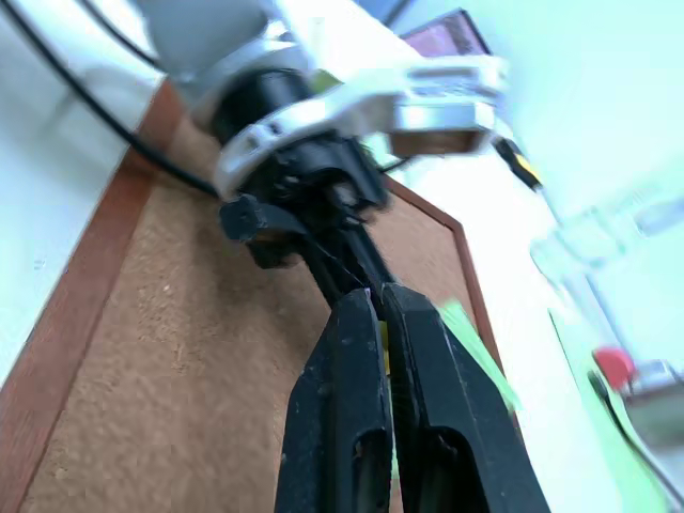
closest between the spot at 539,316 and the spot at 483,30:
The spot at 539,316.
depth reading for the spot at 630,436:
431 mm.
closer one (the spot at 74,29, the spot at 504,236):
The spot at 74,29.
